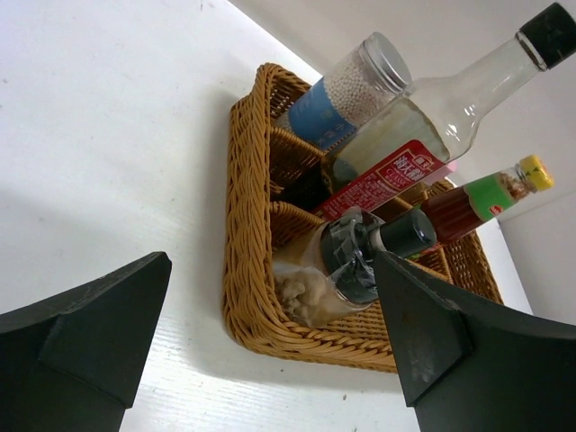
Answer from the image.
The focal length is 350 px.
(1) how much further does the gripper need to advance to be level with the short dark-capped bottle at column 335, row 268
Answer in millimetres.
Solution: 32
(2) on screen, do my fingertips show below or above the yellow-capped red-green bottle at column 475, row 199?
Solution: below
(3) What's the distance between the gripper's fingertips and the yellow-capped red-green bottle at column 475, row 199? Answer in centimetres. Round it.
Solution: 26
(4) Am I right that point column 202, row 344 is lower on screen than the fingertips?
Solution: yes
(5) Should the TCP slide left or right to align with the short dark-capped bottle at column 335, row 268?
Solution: right
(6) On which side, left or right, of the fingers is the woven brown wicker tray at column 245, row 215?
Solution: left
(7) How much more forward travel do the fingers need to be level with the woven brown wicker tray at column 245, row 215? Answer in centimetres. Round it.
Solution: 10
